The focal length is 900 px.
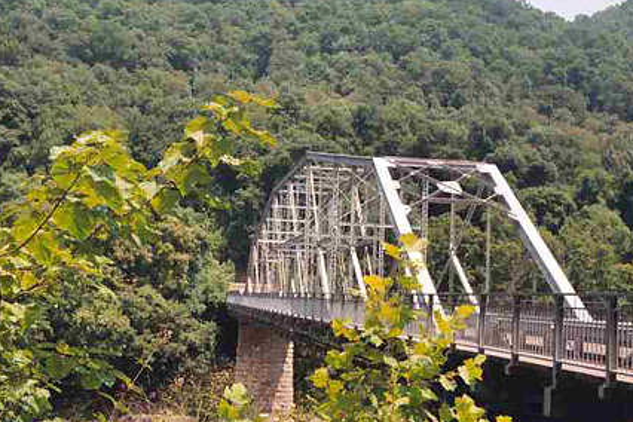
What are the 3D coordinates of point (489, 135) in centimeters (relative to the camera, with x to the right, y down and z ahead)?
(1448, -627, 7663)

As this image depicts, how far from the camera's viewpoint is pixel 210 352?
142ft

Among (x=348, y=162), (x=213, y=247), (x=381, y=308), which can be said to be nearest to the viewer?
(x=381, y=308)

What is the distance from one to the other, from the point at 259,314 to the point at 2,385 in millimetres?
35626

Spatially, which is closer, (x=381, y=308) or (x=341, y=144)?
(x=381, y=308)

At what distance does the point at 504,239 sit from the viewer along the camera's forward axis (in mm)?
55506

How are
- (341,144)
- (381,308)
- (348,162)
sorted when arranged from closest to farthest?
(381,308) < (348,162) < (341,144)

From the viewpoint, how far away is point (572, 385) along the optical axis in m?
10.8

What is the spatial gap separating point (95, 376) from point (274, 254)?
5464 centimetres

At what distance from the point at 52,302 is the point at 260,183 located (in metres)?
68.7

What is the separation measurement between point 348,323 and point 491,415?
9275mm

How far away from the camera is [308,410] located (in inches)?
230

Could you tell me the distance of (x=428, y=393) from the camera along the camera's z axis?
4.50 meters

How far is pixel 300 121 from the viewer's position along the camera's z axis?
263ft

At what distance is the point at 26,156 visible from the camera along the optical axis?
2316 inches

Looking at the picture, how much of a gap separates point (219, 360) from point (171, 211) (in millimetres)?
42732

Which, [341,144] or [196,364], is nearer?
[196,364]

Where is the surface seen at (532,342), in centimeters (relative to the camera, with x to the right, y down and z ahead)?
(289, 176, 1216)

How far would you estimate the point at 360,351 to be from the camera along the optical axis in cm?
473

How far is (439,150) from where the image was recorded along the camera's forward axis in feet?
249

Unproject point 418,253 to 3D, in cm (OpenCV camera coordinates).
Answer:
(59, 25, 524)

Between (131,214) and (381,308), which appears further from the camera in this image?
(381,308)

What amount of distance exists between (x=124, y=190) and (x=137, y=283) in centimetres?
3872
